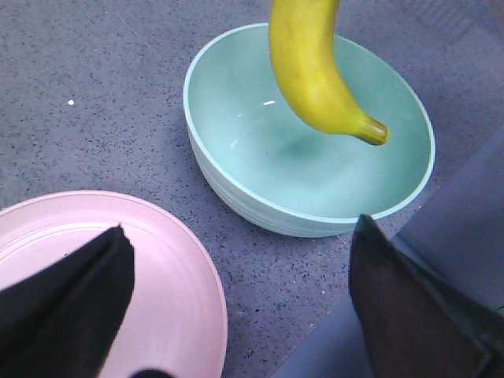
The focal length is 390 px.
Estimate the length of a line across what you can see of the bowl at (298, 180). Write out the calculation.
Actual size ≈ 18.6 cm
Edges: (185, 114), (434, 155)
Apparent size = √((434 - 185)² + (155 - 114)²) = 252 px
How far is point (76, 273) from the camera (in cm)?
8.4
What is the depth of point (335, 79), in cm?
24.9
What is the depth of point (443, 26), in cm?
58.8
